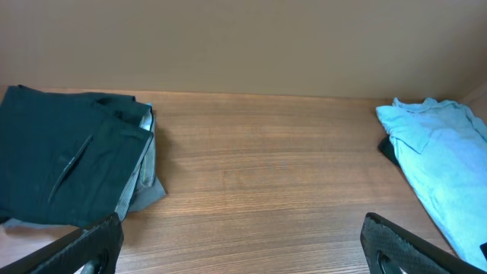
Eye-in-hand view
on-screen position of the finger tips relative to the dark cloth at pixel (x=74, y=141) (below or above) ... below
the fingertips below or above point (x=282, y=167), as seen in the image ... below
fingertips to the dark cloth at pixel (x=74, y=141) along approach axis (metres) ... 0.299
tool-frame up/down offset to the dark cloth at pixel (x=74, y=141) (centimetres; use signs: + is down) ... 11.6
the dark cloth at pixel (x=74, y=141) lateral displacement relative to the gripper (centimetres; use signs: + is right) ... -28.7
